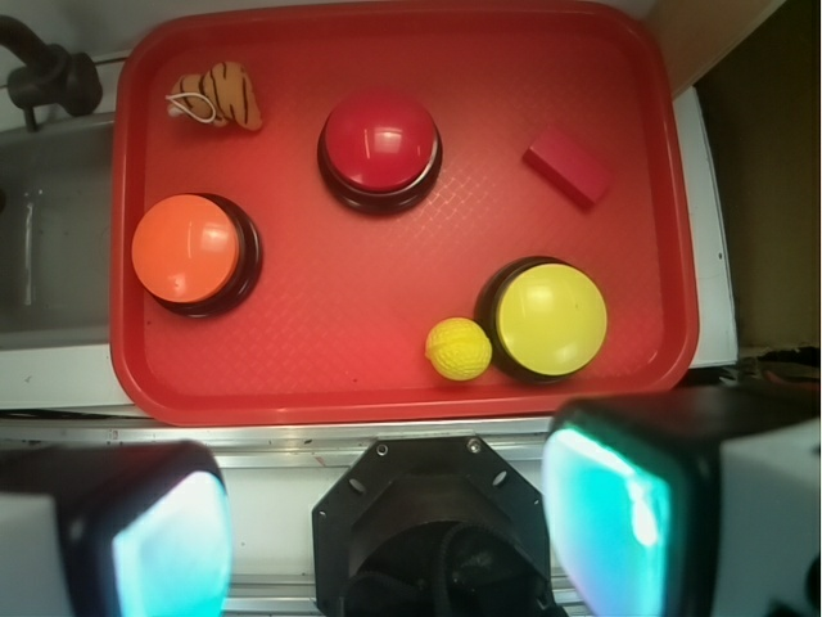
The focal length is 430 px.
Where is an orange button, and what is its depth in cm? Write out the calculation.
Location: (186, 244)
Endpoints: (185, 194), (185, 302)
Size in the image = 302 - 194 = 108 px
Physical size ≈ 7.5 cm
Distance from the camera = focal length · physical size / size in the image = 430 · 7.5 / 108 = 29.9 cm
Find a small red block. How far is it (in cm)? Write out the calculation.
Location: (555, 154)
Endpoints: (537, 140), (604, 194)
Size in the image = √((604 - 537)² + (194 - 140)²) = 86 px
Physical size ≈ 6.5 cm
Distance from the camera = focal length · physical size / size in the image = 430 · 6.5 / 86 = 32.5 cm
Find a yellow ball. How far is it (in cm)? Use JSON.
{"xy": [457, 346], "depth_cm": 28.6}
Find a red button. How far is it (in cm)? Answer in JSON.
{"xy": [380, 134], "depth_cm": 29.2}
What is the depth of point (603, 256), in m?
0.32
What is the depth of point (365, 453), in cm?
30.3
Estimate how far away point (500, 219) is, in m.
0.32
